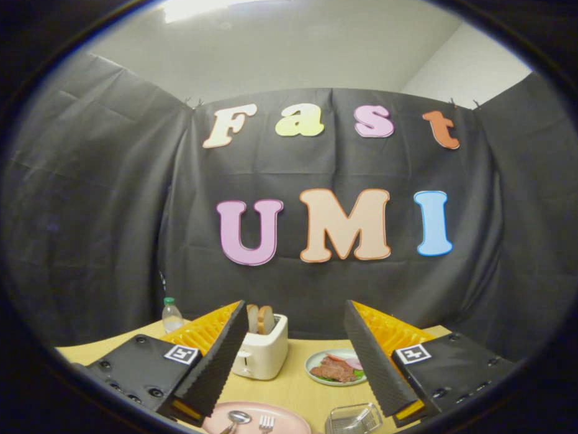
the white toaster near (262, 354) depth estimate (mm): 360
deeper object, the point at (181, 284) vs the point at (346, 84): point at (346, 84)
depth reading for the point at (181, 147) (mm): 1074
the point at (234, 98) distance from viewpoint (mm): 1153
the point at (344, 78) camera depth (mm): 1756
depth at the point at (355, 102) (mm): 950
